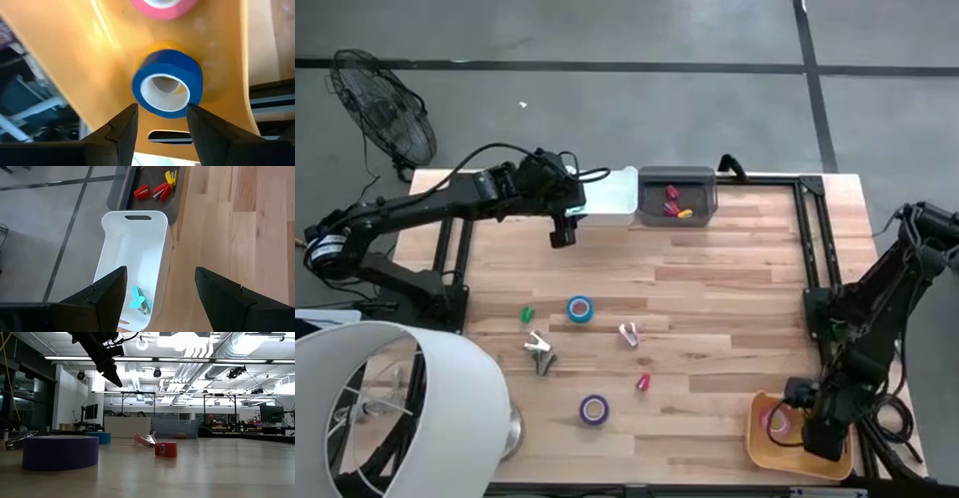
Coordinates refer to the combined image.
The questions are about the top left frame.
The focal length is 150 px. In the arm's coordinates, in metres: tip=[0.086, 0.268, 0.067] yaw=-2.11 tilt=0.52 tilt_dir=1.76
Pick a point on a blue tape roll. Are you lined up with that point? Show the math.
Blue tape roll: at (168, 83)
Where the gripper would land: (185, 64)
Gap right in the image ~ -0.011 m
Gap up in the image ~ -0.015 m
Image right, in the arm's axes = (cos(yaw), sin(yaw)) = (cos(-2.11), sin(-2.11)) = (-0.513, -0.858)
Image up, in the arm's axes = (-sin(yaw), cos(yaw)) = (0.858, -0.513)
Move = gap right * image right + gap up * image up = -0.011 * (-0.513, -0.858) + (-0.015) * (0.858, -0.513) = (-0.007, 0.017) m
New position = tip + move = (0.086, 0.268) + (-0.007, 0.017) = (0.079, 0.285) m
Distance to move = sqrt((-0.007)**2 + 0.017**2) = 0.018 m
Lined up (within 0.02 m)? 0.018 < 0.02, so yes
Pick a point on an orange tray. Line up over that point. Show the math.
Orange tray: at (64, 69)
Where the gripper would land: (185, 64)
Gap right in the image ~ -0.090 m
Gap up in the image ~ 0.012 m (measured in the arm's xy plane; from this camera angle, the point appears below the landing spot)
Image right, in the arm's axes = (cos(yaw), sin(yaw)) = (cos(-2.11), sin(-2.11)) = (-0.513, -0.858)
Image up, in the arm's axes = (-sin(yaw), cos(yaw)) = (0.858, -0.513)
Move = gap right * image right + gap up * image up = -0.090 * (-0.513, -0.858) + 0.012 * (0.858, -0.513) = (0.056, 0.071) m
New position = tip + move = (0.086, 0.268) + (0.056, 0.071) = (0.142, 0.339) m
Distance to move = sqrt(0.056**2 + 0.071**2) = 0.090 m
Lined up before the move (within 0.02 m)? 0.090 >= 0.02, so no
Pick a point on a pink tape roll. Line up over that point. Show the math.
Pink tape roll: at (163, 7)
Where the gripper would land: (185, 64)
Gap right in the image ~ -0.023 m
Gap up in the image ~ 0.055 m
Image right, in the arm's axes = (cos(yaw), sin(yaw)) = (cos(-2.11), sin(-2.11)) = (-0.513, -0.858)
Image up, in the arm's axes = (-sin(yaw), cos(yaw)) = (0.858, -0.513)
Move = gap right * image right + gap up * image up = -0.023 * (-0.513, -0.858) + 0.055 * (0.858, -0.513) = (0.059, -0.008) m
New position = tip + move = (0.086, 0.268) + (0.059, -0.008) = (0.145, 0.260) m
Distance to move = sqrt(0.059**2 + (-0.008)**2) = 0.060 m
Lined up before the move (within 0.02 m)? 0.060 >= 0.02, so no
